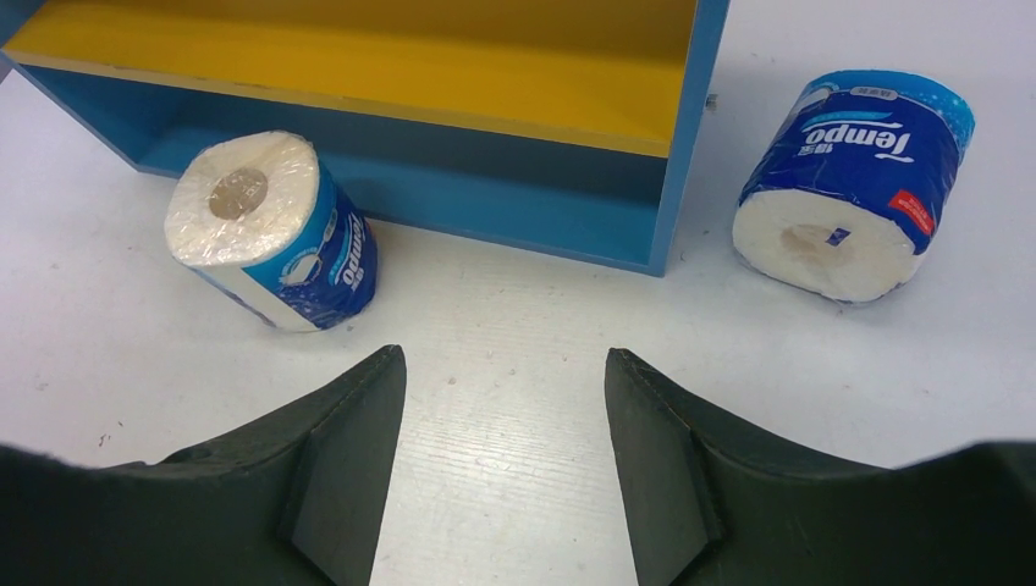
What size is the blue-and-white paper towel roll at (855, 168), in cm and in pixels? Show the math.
Physical size ≈ 14.0 cm
Opposite edges: (810, 289), (891, 72)
Size in pixels = √((891 - 810)² + (289 - 72)²) = 232 px
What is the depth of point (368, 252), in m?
0.399
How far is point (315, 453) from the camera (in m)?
0.081
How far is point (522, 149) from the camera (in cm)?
45.0
